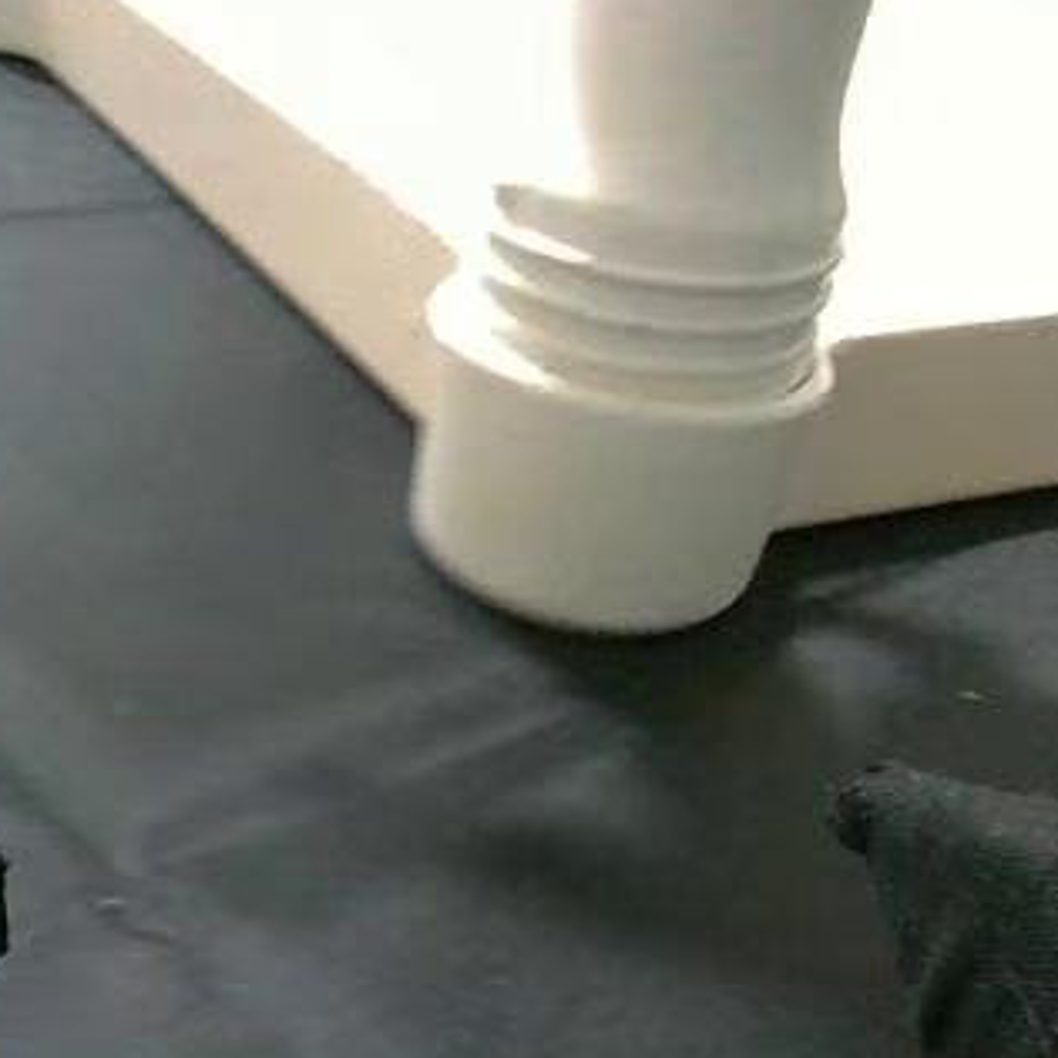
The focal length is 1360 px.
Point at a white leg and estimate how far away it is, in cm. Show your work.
Location: (633, 394)
Edge pixels: (490, 232), (826, 282)
Size in the image = sqrt((826 - 490)^2 + (282 - 232)^2) = 340 px
Actual size ≈ 4.2 cm
Depth = focal length * actual size / size in the image = 1360 * 4.2 / 340 = 16.8 cm
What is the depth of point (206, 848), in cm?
14.9
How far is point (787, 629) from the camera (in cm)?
19.8
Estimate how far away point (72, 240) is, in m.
0.28
